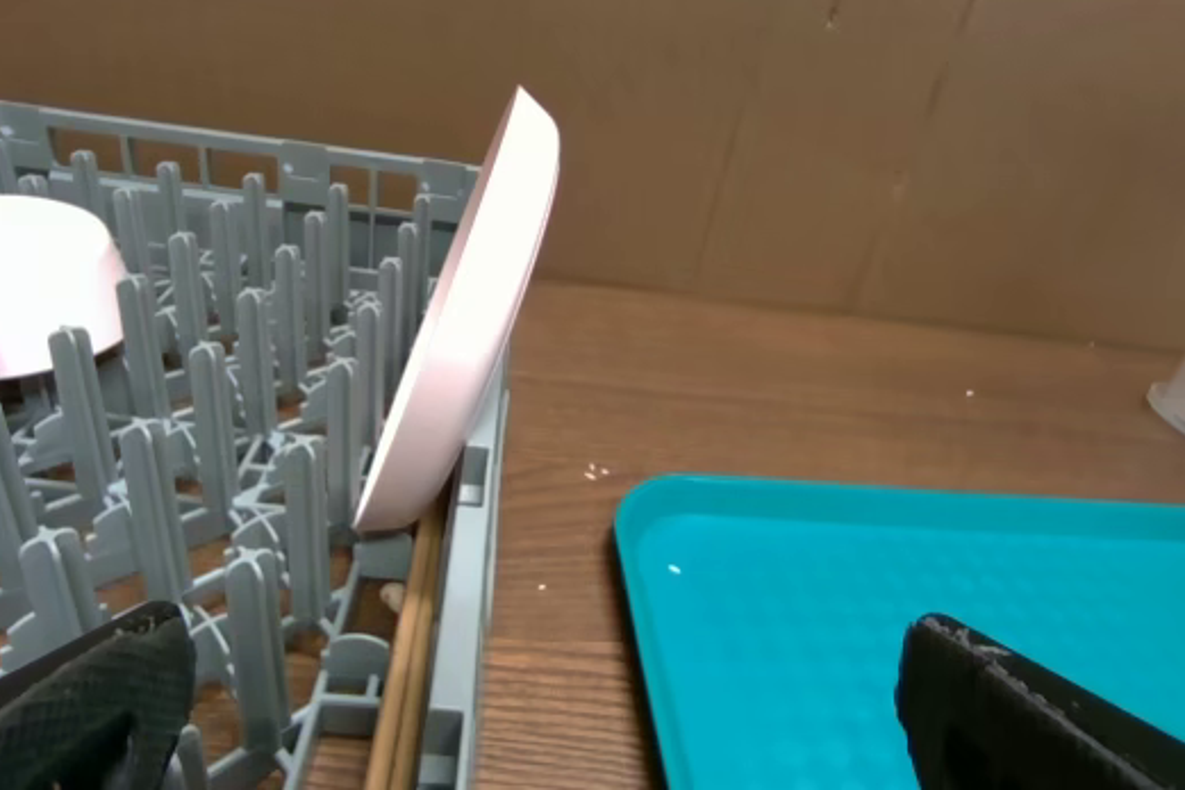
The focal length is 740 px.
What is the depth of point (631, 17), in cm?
51.5
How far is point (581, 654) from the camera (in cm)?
29.8
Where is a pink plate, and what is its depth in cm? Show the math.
Location: (506, 219)
Edge pixels: (389, 529), (547, 114)
Span in pixels = √((547 - 389)² + (529 - 114)²) = 444 px
Real span ≈ 15.1 cm
Depth = focal length × real span / span in pixels = 740 × 15.1 / 444 = 25.2 cm
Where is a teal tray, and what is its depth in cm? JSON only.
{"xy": [783, 572], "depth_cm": 35.1}
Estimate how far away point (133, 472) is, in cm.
23.9
